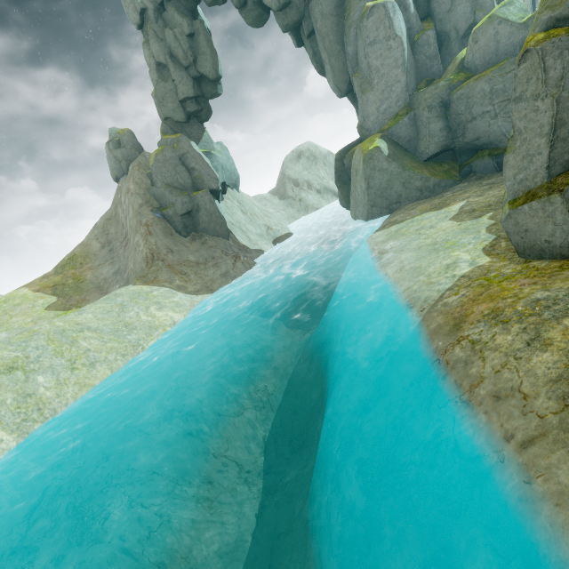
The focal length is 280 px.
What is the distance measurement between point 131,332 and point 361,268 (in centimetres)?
1424

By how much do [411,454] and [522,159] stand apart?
7411 millimetres

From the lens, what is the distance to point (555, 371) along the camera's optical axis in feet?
13.5

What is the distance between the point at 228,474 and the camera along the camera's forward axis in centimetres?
1241

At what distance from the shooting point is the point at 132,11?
2731 centimetres

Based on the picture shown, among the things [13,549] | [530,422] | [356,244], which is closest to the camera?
[530,422]

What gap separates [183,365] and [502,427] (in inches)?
589

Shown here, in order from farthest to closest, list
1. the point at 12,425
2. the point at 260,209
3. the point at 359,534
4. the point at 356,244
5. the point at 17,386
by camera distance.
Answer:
the point at 260,209 > the point at 356,244 > the point at 17,386 > the point at 12,425 > the point at 359,534

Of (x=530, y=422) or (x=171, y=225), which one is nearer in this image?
(x=530, y=422)

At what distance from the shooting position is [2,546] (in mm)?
9266

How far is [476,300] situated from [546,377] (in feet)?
9.26

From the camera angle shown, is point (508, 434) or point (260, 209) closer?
point (508, 434)

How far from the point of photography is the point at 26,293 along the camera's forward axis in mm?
25312

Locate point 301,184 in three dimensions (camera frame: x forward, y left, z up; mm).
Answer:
(56906, -3468, 20006)

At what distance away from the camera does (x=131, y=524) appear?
9281mm

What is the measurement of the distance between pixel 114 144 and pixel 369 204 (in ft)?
94.3

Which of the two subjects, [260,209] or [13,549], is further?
[260,209]

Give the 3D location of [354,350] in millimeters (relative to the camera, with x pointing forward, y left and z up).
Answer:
(9672, -2373, -2252)

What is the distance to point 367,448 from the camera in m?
6.60

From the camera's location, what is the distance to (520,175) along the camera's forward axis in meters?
7.20

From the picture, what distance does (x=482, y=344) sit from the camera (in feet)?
18.0

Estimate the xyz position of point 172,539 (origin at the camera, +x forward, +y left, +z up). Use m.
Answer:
(9.62, 3.77, -8.61)

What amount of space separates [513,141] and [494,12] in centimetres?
1686
